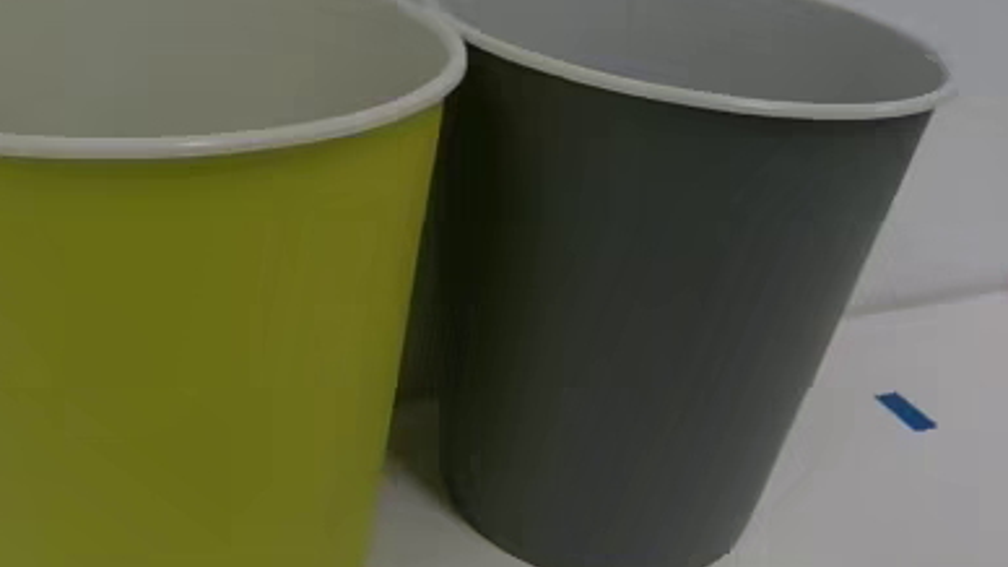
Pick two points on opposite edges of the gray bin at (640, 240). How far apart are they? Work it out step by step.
Actual span ≈ 16.7 cm
Opposite edges: (442, 271), (858, 271)
Apparent span = 858 - 442 = 416 px
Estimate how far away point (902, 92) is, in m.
0.415
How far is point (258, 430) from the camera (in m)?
0.305
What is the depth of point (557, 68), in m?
0.324
